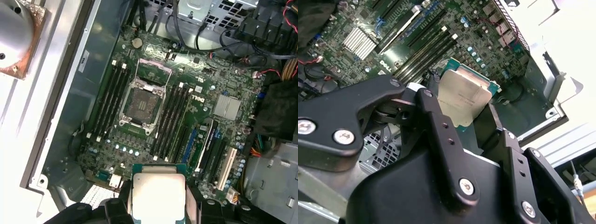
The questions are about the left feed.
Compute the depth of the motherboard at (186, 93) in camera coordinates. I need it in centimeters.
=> Maybe 36.2 centimeters.
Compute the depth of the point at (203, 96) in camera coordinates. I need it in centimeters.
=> Maybe 37.0 centimeters.
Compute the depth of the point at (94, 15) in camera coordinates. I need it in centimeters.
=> Maybe 21.8 centimeters.
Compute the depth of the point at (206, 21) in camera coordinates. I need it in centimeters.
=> Maybe 37.7 centimeters.
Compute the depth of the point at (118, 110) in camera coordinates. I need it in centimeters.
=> Maybe 36.9 centimeters.
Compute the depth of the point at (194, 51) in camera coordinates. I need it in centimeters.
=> Maybe 36.2 centimeters.
